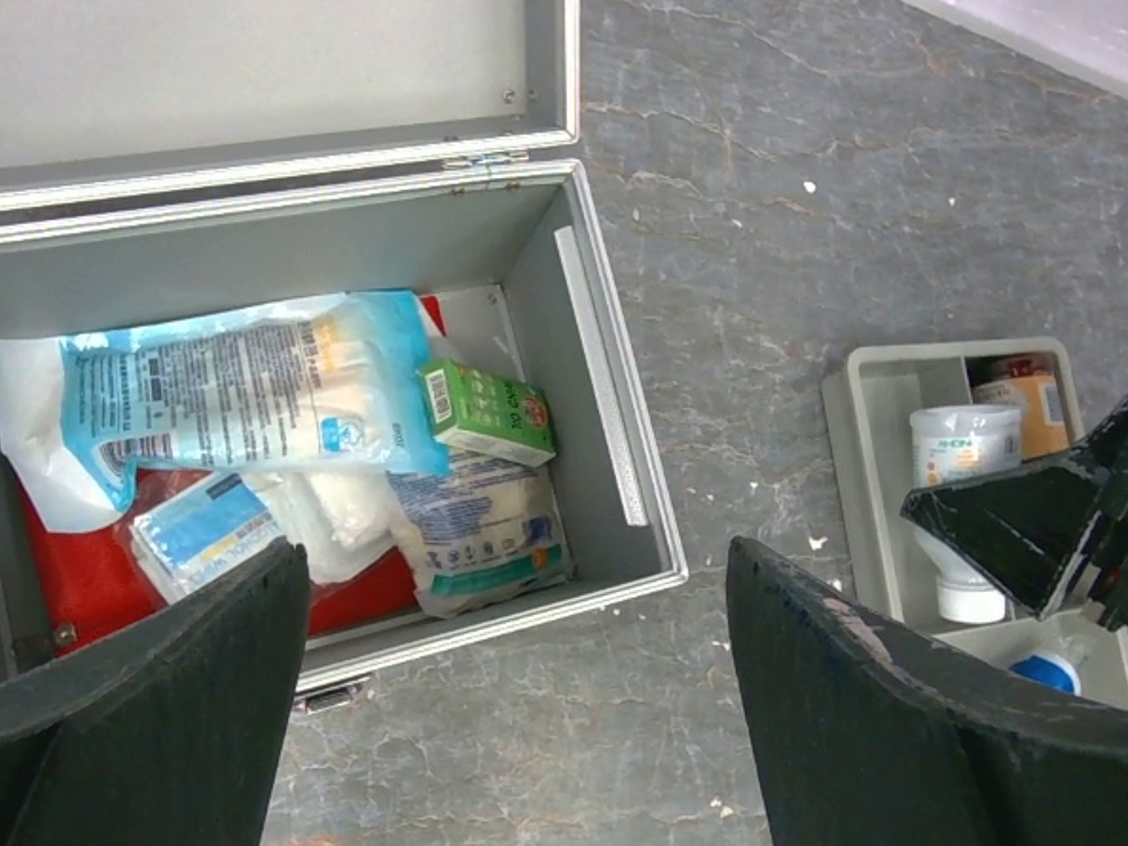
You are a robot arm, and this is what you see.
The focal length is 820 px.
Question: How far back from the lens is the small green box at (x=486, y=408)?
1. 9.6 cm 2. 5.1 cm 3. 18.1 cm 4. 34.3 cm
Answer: 4.

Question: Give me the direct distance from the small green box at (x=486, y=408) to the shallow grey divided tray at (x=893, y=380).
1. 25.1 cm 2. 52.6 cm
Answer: 1.

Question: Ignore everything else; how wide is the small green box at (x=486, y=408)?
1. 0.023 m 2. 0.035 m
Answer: 2.

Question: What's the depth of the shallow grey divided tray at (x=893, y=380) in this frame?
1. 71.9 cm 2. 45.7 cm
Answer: 2.

